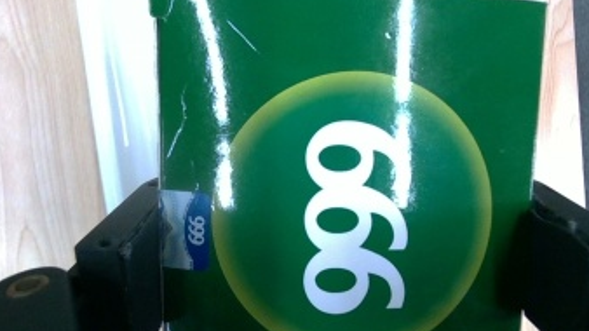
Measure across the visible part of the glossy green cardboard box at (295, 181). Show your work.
True size ≈ 6.6 cm
Edge pixels: (161, 181), (531, 183)
Apparent size = sqrt((531 - 161)^2 + (183 - 181)^2) = 370 px
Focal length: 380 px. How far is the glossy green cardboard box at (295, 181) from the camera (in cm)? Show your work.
Distance = focal length * true size / apparent size = 380 * 6.6 / 370 = 6.8 cm
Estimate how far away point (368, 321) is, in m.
0.067
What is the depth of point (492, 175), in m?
0.067
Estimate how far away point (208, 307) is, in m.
0.067
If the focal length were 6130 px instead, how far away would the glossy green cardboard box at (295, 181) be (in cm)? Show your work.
Distance = focal length * true size / apparent size = 6130 * 6.6 / 370 = 109.3 cm
